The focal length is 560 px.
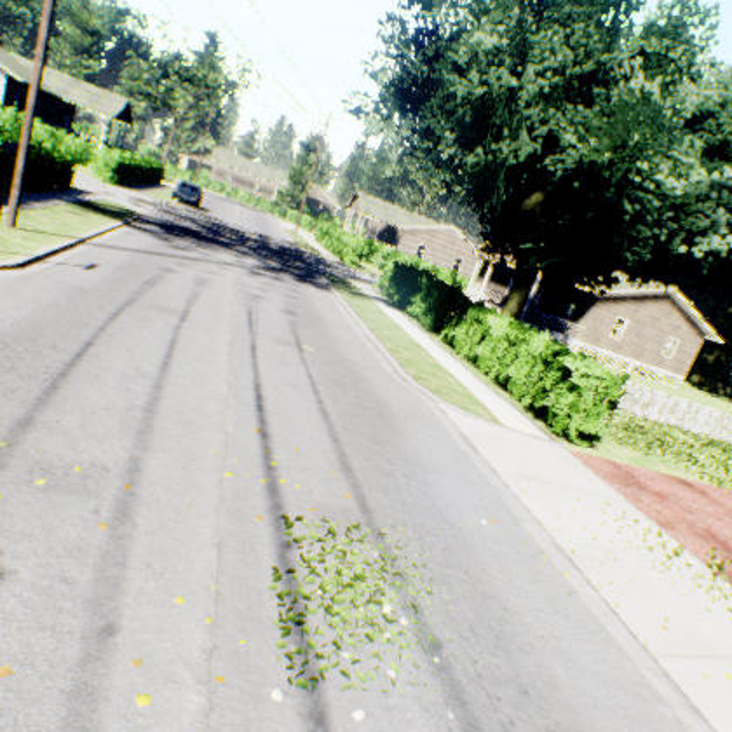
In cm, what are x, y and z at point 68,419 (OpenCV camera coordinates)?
(-347, 65, 695)

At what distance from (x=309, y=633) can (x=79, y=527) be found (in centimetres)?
225

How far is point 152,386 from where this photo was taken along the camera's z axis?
871 cm

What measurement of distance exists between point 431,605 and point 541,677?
1213mm

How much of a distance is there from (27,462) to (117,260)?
39.9ft

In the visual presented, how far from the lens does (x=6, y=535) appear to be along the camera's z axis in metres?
4.78

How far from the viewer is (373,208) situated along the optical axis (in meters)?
65.4

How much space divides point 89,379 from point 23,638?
4.90 metres

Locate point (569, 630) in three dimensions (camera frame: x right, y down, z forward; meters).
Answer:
(2.24, 2.90, 5.82)

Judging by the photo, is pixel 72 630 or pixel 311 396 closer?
pixel 72 630

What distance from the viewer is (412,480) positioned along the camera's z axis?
8.38 m

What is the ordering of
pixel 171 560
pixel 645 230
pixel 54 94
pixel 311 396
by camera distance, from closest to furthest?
pixel 171 560, pixel 311 396, pixel 645 230, pixel 54 94

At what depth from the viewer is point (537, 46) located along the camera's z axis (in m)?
16.7

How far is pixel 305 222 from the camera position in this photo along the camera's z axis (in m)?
73.8

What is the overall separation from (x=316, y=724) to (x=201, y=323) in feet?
34.3

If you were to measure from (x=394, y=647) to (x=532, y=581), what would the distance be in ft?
8.34

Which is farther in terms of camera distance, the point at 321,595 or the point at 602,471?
the point at 602,471

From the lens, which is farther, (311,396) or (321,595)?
(311,396)

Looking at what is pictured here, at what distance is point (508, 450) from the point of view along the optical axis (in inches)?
446

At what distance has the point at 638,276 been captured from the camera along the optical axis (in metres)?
21.2

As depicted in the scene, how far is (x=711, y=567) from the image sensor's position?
875 cm

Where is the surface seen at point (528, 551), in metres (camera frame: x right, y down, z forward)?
(2.23, 2.53, 7.31)

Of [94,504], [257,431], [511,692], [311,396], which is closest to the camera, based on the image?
[511,692]
